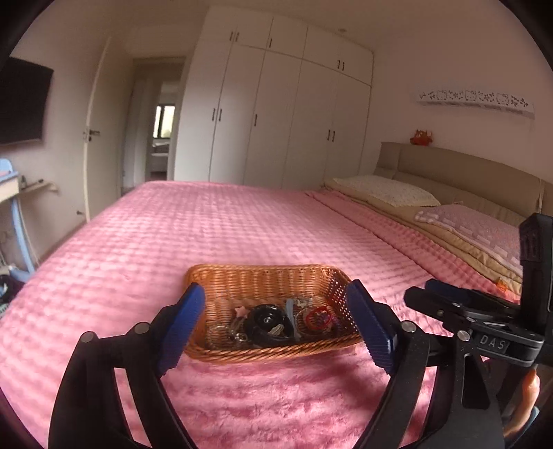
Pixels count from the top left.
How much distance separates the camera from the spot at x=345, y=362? The spot at x=345, y=362 has a depth from the camera of 26.3cm.
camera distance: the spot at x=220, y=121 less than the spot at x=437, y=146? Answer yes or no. no
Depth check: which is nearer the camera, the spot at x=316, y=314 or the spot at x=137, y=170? Between the spot at x=137, y=170 and the spot at x=316, y=314, the nearer to the camera turns out to be the spot at x=316, y=314.
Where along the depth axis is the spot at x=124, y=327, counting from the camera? From the lens, the spot at x=124, y=327 is about 23.7cm away.
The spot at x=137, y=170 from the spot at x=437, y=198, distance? Measured point to point, the spot at x=137, y=170 and the spot at x=437, y=198 are 421.9cm apart.
